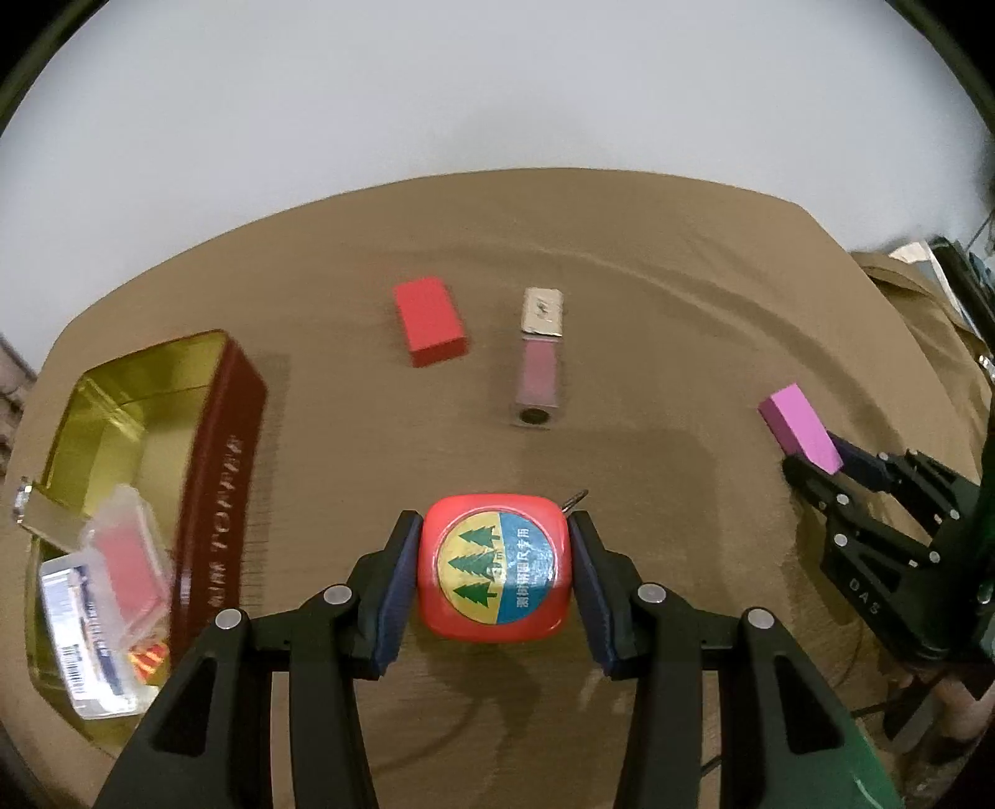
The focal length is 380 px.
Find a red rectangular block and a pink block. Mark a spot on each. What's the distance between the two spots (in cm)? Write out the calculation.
Red rectangular block: at (433, 330), depth ≈ 18.4 cm
Pink block: at (793, 419), depth ≈ 14.7 cm
Difference in the image plane ≈ 18.6 cm
Depth difference = 18.4 - 14.7 = 3.7 cm
Total distance = √(difference in the image plane² + depth difference²) = √(18.6² + 3.7²) = 19.0 cm
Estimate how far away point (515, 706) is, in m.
0.111
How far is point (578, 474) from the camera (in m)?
0.155
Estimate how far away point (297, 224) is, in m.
0.288
